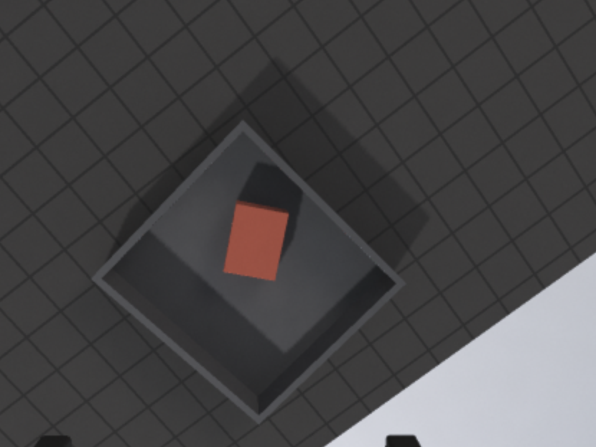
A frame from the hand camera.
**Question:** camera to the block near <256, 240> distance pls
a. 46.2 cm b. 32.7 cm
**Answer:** b

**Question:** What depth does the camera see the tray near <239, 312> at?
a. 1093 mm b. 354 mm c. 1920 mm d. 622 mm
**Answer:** b

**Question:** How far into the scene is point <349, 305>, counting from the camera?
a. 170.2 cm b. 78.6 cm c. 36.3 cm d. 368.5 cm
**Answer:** c

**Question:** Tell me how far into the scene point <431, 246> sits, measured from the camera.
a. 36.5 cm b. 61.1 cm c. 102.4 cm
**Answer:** a

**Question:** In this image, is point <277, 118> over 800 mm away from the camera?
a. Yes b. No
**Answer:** b

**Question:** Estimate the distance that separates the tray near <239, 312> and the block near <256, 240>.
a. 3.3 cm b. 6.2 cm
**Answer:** b

